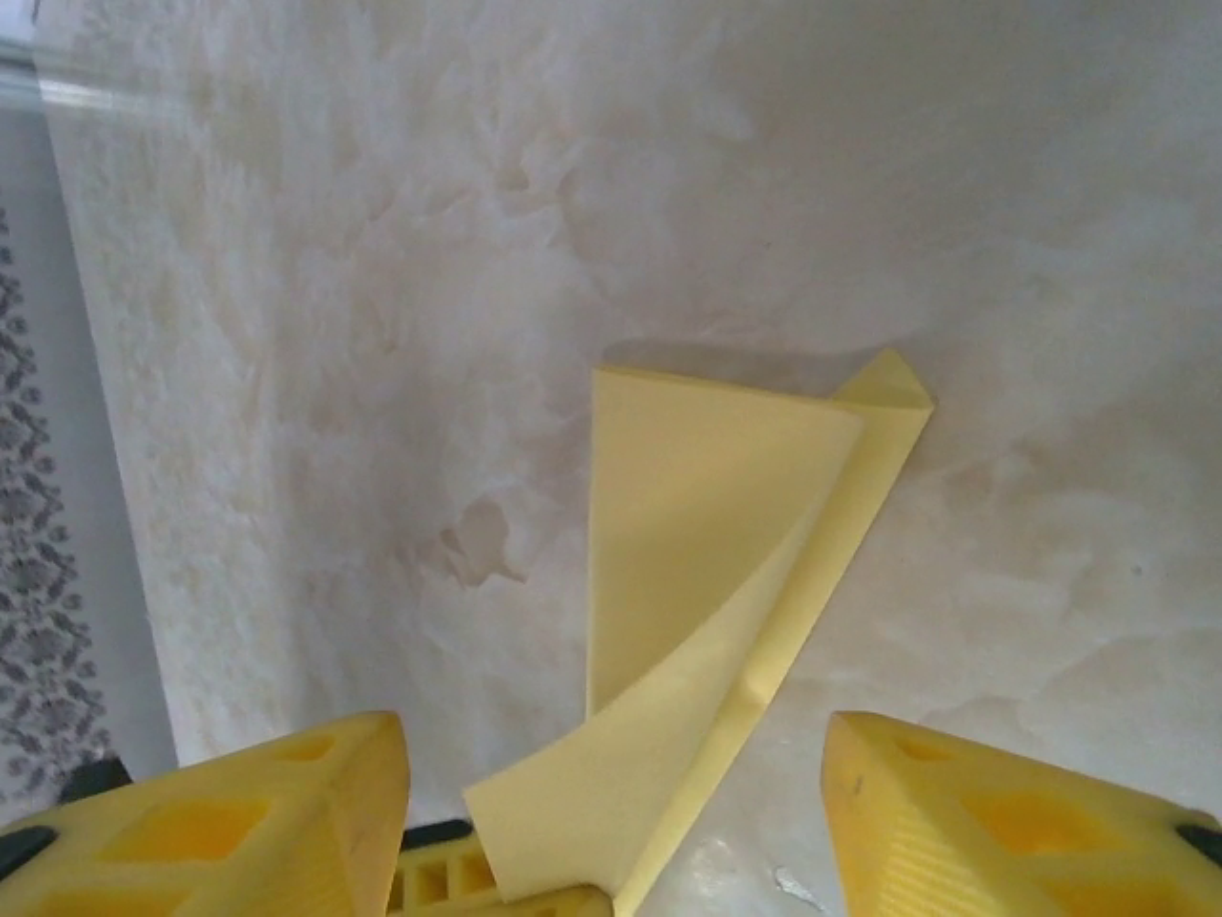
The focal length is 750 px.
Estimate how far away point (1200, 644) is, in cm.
10.7
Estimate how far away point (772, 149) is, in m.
0.14
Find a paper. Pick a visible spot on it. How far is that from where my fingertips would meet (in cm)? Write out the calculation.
Where the fingertips would meet: pixel (616, 750), depth ≈ 9.3 cm
Paper: pixel (736, 497), depth ≈ 16.1 cm
Ahead = object depth − fingertip depth = 16.1 − 9.3 = 6.8 cm
Right of the fingertips ≈ 2.6 cm
Down from the fingertips ≈ -2.9 cm
Total distance = √(ahead² + right² + down²) = √(6.8² + 2.6² + (-2.9)²) = 7.8 cm
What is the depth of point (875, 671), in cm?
14.5
